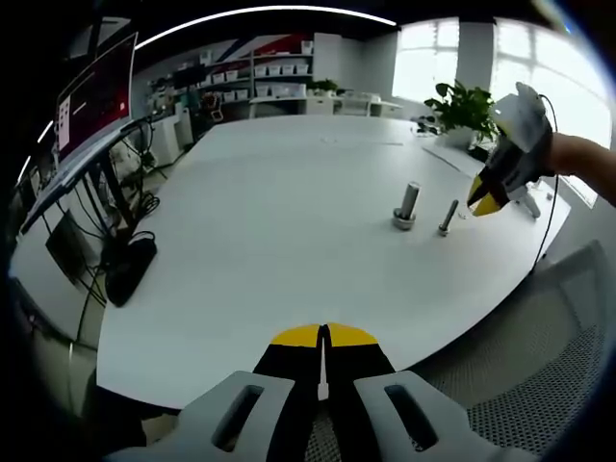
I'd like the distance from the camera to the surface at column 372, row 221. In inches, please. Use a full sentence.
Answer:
From the lens, the surface at column 372, row 221 is about 11.6 inches away.
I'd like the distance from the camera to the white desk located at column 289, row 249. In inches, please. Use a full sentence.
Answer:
From the lens, the white desk located at column 289, row 249 is about 9.8 inches away.
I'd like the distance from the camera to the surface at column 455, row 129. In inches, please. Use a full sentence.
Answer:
From the lens, the surface at column 455, row 129 is about 28.0 inches away.
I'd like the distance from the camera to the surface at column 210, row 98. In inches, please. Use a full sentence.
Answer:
From the lens, the surface at column 210, row 98 is about 123.8 inches away.
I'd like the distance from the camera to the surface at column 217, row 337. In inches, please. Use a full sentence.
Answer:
From the lens, the surface at column 217, row 337 is about 6.2 inches away.
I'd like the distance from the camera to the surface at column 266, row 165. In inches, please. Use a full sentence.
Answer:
From the lens, the surface at column 266, row 165 is about 17.4 inches away.
